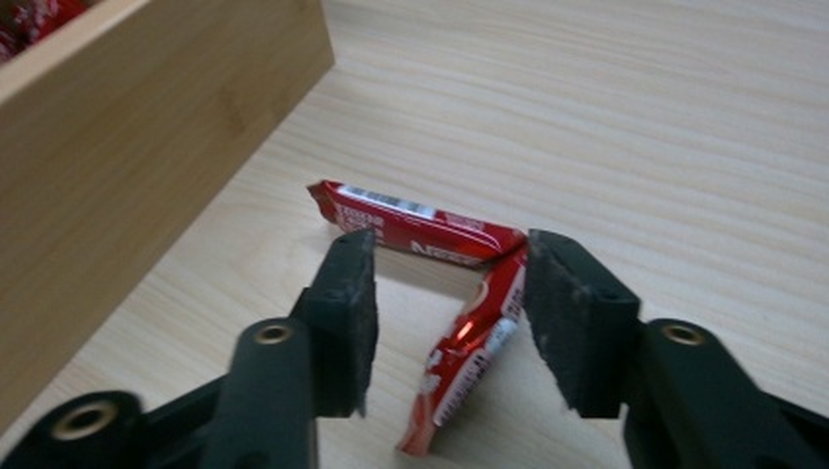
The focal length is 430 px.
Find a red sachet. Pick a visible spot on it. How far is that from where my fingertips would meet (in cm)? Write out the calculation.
Where the fingertips would meet: pixel (447, 266), depth ≈ 11.2 cm
Red sachet: pixel (431, 231), depth ≈ 14.1 cm
Forward = object depth − fingertip depth = 14.1 − 11.2 = 2.9 cm
Right of the fingertips ≈ -0.3 cm
Down from the fingertips ≈ -1.0 cm
Total distance = √(forward² + right² + down²) = √(2.9² + (-0.3)² + (-1.0)²) = 3.1 cm
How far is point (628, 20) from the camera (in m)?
0.232
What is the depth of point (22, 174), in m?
0.113
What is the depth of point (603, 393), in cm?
7.5
